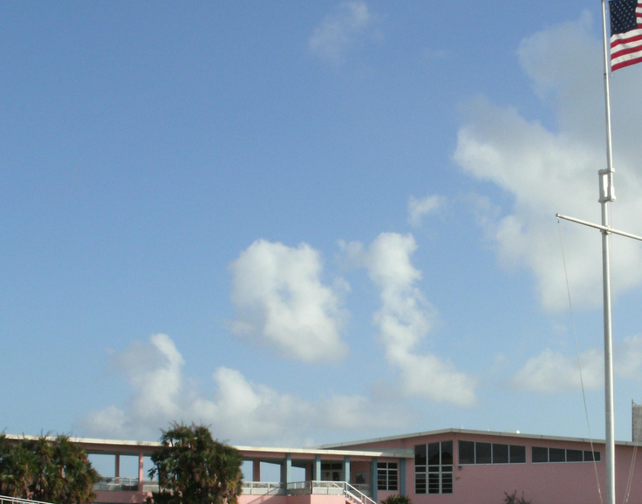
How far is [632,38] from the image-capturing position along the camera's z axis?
19.6 metres

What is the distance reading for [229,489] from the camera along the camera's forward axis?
1728 inches

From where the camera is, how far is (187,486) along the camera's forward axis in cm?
4346

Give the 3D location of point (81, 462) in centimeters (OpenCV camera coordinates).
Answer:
(-996, 883, 4356)

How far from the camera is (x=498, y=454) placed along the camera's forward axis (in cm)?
5434

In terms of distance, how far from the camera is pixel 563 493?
52327 millimetres

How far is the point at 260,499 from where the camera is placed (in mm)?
49992

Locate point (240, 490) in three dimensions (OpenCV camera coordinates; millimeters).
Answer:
(-3535, 10457, 44905)

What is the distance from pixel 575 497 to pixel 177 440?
2149cm

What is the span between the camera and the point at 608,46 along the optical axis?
787 inches

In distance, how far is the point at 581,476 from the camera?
171 ft

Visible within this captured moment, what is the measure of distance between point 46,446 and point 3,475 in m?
2.31

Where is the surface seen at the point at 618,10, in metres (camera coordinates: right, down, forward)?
(5.82, -4.75, 19.99)

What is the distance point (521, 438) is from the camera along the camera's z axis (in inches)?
2109
